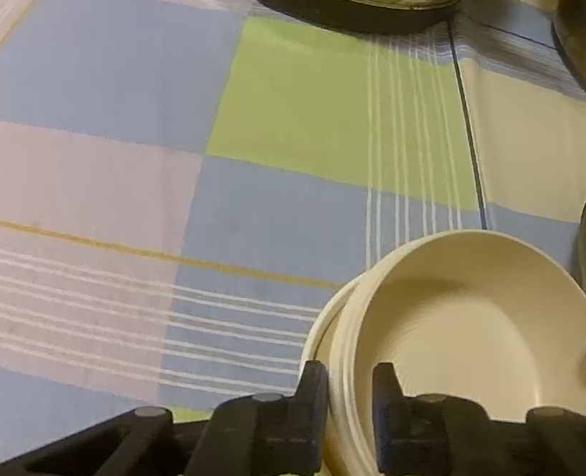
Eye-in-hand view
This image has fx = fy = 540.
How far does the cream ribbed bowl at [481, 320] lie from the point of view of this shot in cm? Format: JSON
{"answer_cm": 20.5}
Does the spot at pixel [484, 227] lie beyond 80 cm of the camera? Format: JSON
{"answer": false}
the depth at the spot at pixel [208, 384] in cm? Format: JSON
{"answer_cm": 24.2}
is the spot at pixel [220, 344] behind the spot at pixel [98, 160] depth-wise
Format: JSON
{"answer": false}
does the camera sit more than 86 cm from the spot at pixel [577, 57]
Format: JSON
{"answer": false}
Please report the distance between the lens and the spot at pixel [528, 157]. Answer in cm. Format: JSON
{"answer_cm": 36.5}
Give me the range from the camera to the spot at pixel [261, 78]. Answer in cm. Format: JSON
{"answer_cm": 36.0}
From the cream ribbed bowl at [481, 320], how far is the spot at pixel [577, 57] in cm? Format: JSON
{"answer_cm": 34.2}
